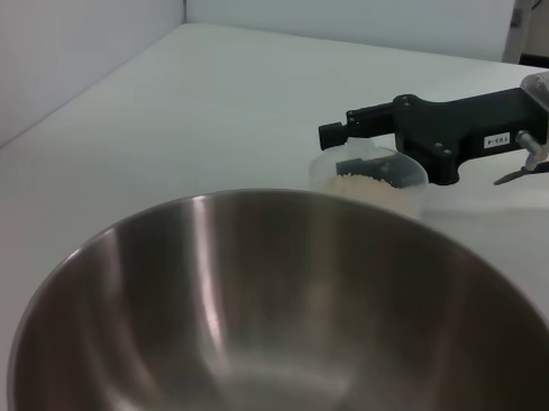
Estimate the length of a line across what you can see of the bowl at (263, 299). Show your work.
Actual span ≈ 21.7 cm
Edges: (30, 300), (528, 300)
Apparent span = 528 - 30 = 498 px
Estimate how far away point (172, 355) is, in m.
0.37
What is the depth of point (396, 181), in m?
0.45
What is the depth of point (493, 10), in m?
0.77
